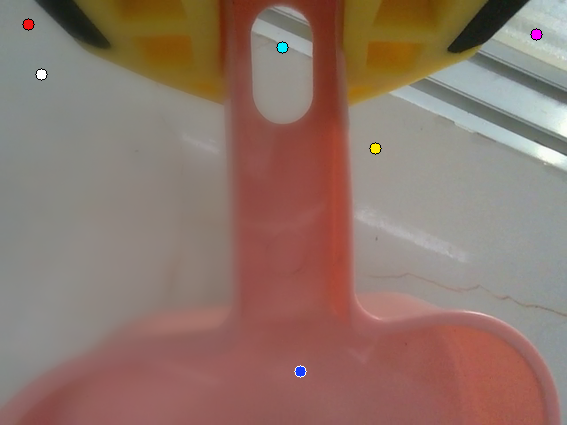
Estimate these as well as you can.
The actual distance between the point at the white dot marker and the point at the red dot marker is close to 0.027 metres.
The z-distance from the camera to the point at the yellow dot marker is 0.156 metres.
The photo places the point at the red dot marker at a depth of 0.153 metres.
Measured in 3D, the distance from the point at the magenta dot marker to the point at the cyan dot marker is 0.138 metres.
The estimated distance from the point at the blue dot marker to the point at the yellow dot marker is 0.098 metres.
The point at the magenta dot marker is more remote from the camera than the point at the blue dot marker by 0.066 metres.
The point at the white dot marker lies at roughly 0.147 metres from the camera.
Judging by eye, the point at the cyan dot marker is 0.165 metres from the camera.
